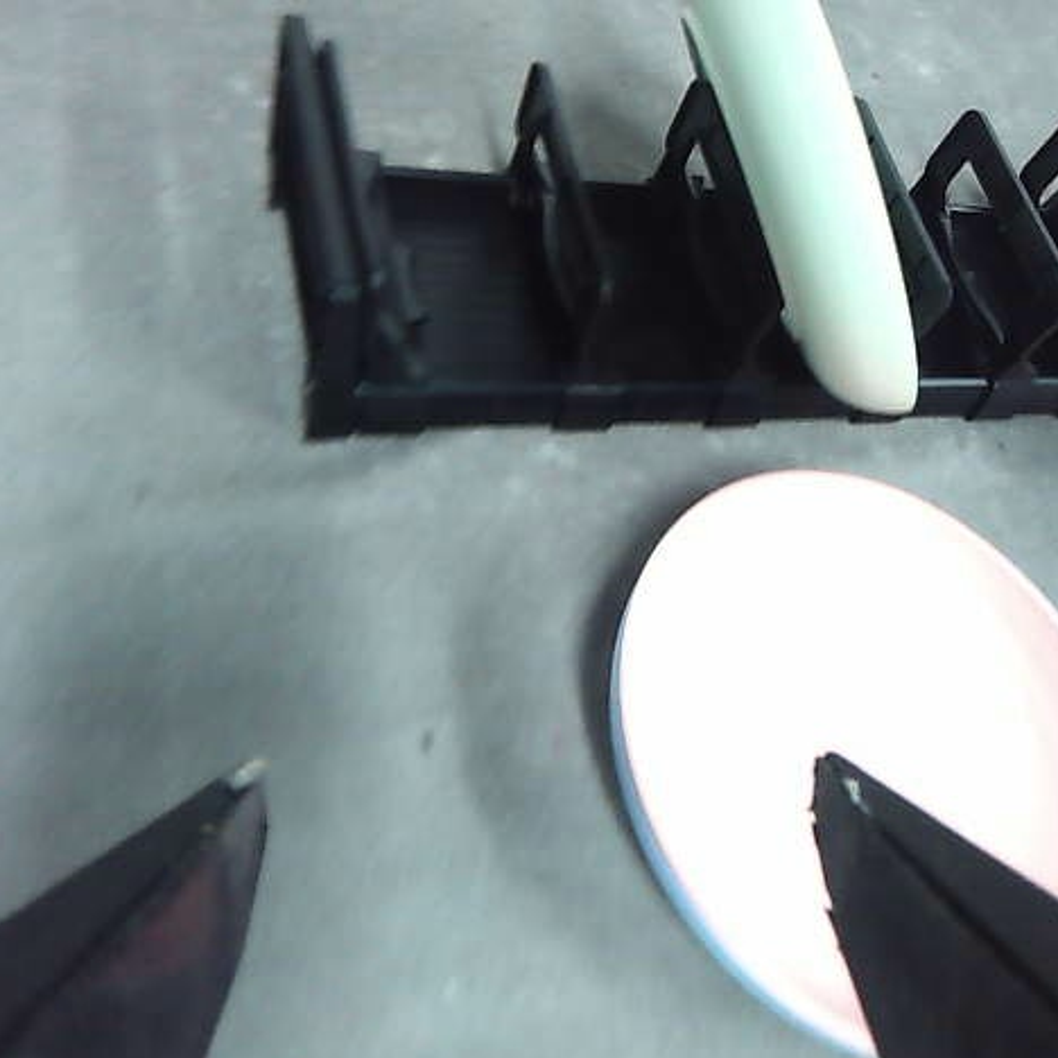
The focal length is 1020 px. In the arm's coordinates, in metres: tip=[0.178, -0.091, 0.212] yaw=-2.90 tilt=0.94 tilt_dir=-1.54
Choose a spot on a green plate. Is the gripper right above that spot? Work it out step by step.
Green plate: pixel (805, 195)
Spot straight below the gripper: (349, 1011)
Error right in the picture ≈ 0.092 m
Error up in the picture ≈ 0.198 m
Picture right, in the arm's axes = (cos(yaw), sin(yaw)) = (cos(-2.90), sin(-2.90)) = (-0.971, -0.239)
Picture up, in the arm's axes = (-sin(yaw), cos(yaw)) = (0.239, -0.971)
Move = error right * picture right + error up * picture up = 0.092 * (-0.971, -0.239) + 0.198 * (0.239, -0.971) = (-0.042, -0.214) m
Target = tip + move = (0.178, -0.091) + (-0.042, -0.214) = (0.136, -0.305) m
Length of the move = sqrt((-0.042)^2 + (-0.214)^2) = 0.218 m
Lined up (within 0.02 m)? 0.218 >= 0.02, so no
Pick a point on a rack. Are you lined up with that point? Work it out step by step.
Rack: pixel (706, 295)
Spot straight below the gripper: (349, 1011)
Error right in the picture ≈ 0.110 m
Error up in the picture ≈ 0.258 m
Picture right, in the arm's axes = (cos(yaw), sin(yaw)) = (cos(-2.90), sin(-2.90)) = (-0.971, -0.239)
Picture up, in the arm's axes = (-sin(yaw), cos(yaw)) = (0.239, -0.971)
Move = error right * picture right + error up * picture up = 0.110 * (-0.971, -0.239) + 0.258 * (0.239, -0.971) = (-0.045, -0.277) m
Target = tip + move = (0.178, -0.091) + (-0.045, -0.277) = (0.133, -0.368) m
Length of the move = sqrt((-0.045)^2 + (-0.277)^2) = 0.281 m
Lined up (within 0.02 m)? 0.281 >= 0.02, so no
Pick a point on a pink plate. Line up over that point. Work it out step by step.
Pink plate: pixel (887, 724)
Spot straight below the gripper: (349, 1011)
Error right in the picture ≈ 0.185 m
Error up in the picture ≈ 0.102 m
Picture right, in the arm's axes = (cos(yaw), sin(yaw)) = (cos(-2.90), sin(-2.90)) = (-0.971, -0.239)
Picture up, in the arm's axes = (-sin(yaw), cos(yaw)) = (0.239, -0.971)
Move = error right * picture right + error up * picture up = 0.185 * (-0.971, -0.239) + 0.102 * (0.239, -0.971) = (-0.155, -0.143) m
Target = tip + move = (0.178, -0.091) + (-0.155, -0.143) = (0.023, -0.234) m
Length of the move = sqrt((-0.155)^2 + (-0.143)^2) = 0.211 m
Lined up already (within 0.02 m)? 0.211 >= 0.02, so no
